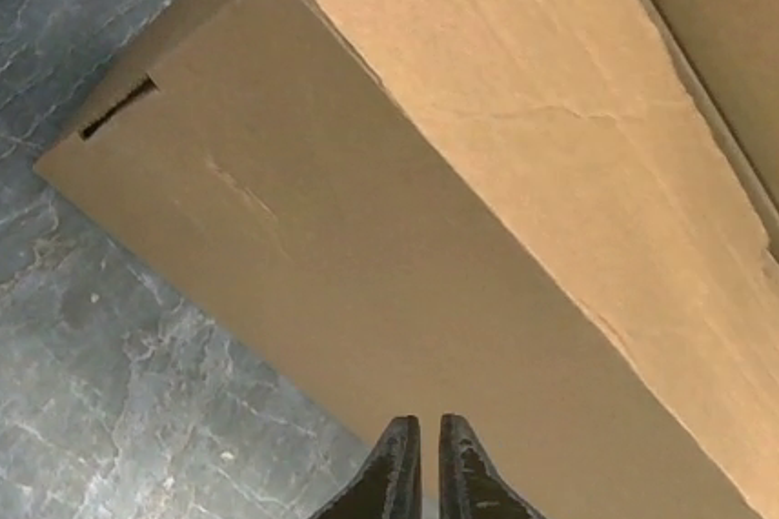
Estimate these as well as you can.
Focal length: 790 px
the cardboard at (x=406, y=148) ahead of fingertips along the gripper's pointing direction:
0.030 m.
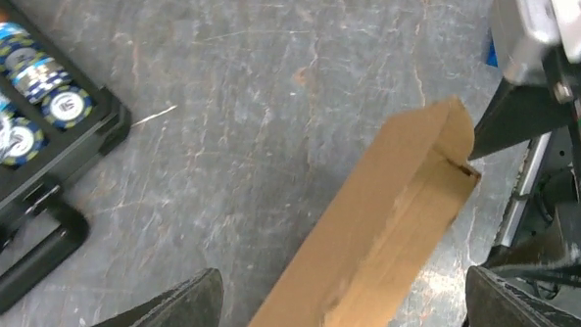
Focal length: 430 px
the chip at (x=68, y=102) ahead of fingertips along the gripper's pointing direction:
0.244 m.
